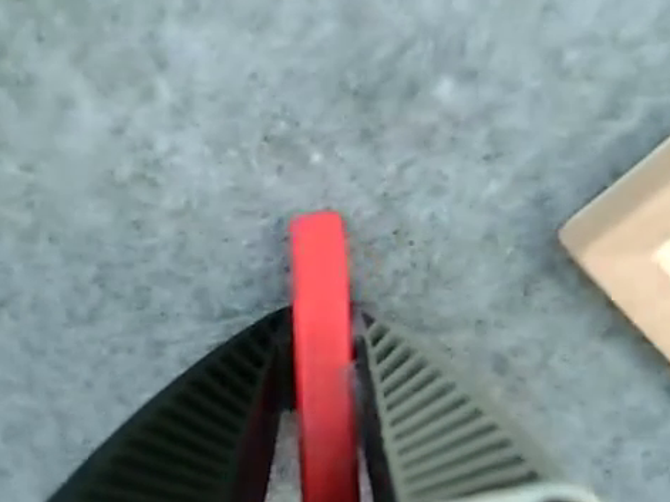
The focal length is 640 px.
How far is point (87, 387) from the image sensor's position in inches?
4.45

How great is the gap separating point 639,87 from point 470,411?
0.054m

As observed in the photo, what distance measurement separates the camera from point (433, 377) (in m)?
0.102

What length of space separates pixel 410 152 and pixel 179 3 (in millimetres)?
38

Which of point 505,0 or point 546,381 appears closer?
point 505,0

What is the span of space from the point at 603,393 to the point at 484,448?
46 mm

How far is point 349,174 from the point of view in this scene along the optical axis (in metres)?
0.097

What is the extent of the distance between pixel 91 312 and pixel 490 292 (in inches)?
2.62

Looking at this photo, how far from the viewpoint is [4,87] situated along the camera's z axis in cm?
8.4

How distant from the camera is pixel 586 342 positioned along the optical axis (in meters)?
0.118

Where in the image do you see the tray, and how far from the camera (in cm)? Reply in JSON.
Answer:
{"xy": [615, 246], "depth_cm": 10.4}

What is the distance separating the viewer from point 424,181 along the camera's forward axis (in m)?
0.099

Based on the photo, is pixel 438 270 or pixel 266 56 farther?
pixel 438 270

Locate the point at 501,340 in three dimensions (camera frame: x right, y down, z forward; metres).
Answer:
(0.030, 0.016, 0.117)

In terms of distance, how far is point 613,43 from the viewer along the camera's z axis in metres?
0.090

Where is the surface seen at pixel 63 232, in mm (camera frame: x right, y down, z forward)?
(-41, -3, 97)

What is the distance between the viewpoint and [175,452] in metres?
0.091

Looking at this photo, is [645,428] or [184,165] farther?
[645,428]
